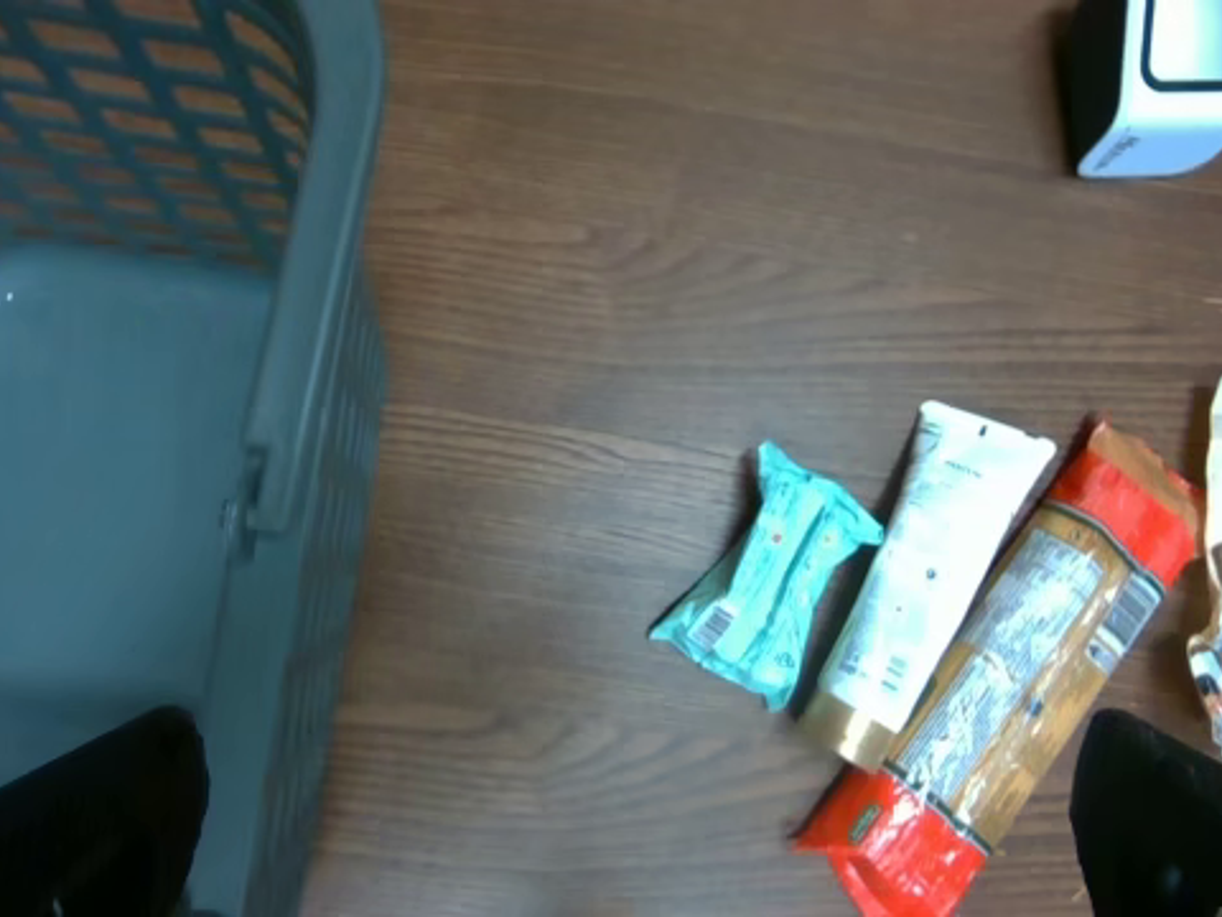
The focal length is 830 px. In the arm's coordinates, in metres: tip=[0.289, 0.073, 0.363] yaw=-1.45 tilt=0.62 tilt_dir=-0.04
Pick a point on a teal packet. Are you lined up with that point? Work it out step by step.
Teal packet: at (739, 622)
Going straight down, the gripper lands at: (550, 624)
Offset right in the image ≈ 0.099 m
Offset up in the image ≈ 0.002 m
Image right, in the arm's axes = (cos(yaw), sin(yaw)) = (cos(-1.45), sin(-1.45)) = (0.121, -0.993)
Image up, in the arm's axes = (-sin(yaw), cos(yaw)) = (0.993, 0.121)
Move = offset right * image right + offset up * image up = 0.099 * (0.121, -0.993) + 0.002 * (0.993, 0.121) = (0.014, -0.098) m
New position = tip + move = (0.289, 0.073) + (0.014, -0.098) = (0.303, -0.025) m
Distance to move = sqrt(0.014^2 + (-0.098)^2) = 0.099 m
Lined up (within 0.02 m)? 0.099 >= 0.02, so no
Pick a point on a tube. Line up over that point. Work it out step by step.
Tube: at (976, 467)
Going straight down, the gripper lands at: (550, 624)
Offset right in the image ≈ 0.236 m
Offset up in the image ≈ 0.088 m
Image right, in the arm's axes = (cos(yaw), sin(yaw)) = (cos(-1.45), sin(-1.45)) = (0.121, -0.993)
Image up, in the arm's axes = (-sin(yaw), cos(yaw)) = (0.993, 0.121)
Move = offset right * image right + offset up * image up = 0.236 * (0.121, -0.993) + 0.088 * (0.993, 0.121) = (0.116, -0.224) m
New position = tip + move = (0.289, 0.073) + (0.116, -0.224) = (0.405, -0.151) m
Distance to move = sqrt(0.116^2 + (-0.224)^2) = 0.252 m
Lined up to begin with (within 0.02 m)? 0.252 >= 0.02, so no
